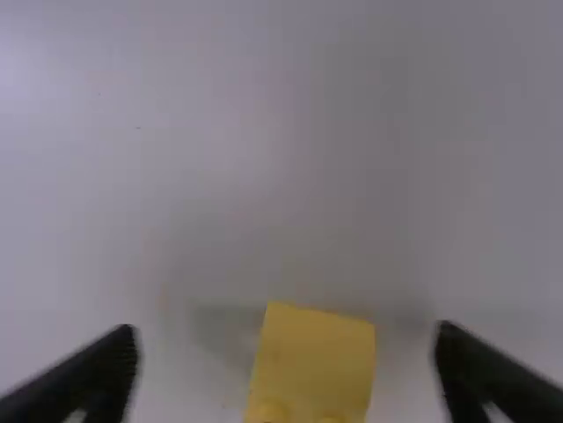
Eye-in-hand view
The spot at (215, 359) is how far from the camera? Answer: Around 11.4 cm
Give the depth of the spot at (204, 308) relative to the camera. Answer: Around 10.8 cm
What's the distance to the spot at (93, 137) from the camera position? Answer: Around 9.6 cm
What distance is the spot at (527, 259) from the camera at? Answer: Around 9.1 cm
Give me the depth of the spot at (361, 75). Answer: Around 8.2 cm
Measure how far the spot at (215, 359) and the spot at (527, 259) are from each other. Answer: Around 9.7 cm
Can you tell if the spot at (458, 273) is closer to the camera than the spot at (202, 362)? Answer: Yes
